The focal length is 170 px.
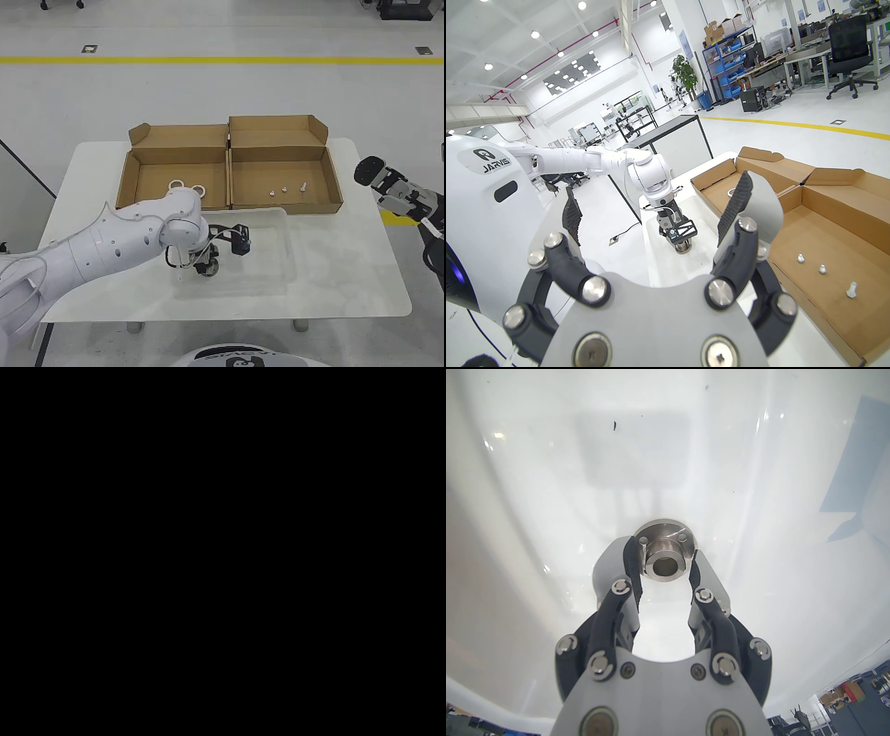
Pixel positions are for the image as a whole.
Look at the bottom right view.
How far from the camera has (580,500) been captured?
0.115m

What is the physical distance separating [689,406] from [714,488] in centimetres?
5.1

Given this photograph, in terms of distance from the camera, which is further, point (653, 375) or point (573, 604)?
point (573, 604)

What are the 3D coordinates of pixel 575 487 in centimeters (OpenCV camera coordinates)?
(-5.9, -4.6, 11.0)

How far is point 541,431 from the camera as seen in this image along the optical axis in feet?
0.297

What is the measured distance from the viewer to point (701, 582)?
98 mm

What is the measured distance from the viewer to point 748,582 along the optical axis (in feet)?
0.566

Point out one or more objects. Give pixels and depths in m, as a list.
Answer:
- metal flanged bushing (665, 557): 0.127 m

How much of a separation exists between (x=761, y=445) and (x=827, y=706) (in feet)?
19.301

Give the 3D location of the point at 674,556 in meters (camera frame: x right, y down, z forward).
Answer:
(0.010, 0.001, 0.124)

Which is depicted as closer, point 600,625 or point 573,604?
point 600,625

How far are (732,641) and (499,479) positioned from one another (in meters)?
0.166

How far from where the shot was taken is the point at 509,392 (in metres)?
0.079

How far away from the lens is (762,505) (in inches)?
4.95

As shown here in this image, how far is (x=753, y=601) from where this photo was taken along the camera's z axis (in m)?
0.193

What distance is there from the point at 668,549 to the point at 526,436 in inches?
4.43

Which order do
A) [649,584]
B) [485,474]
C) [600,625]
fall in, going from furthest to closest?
[649,584], [485,474], [600,625]

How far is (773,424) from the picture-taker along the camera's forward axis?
0.097m
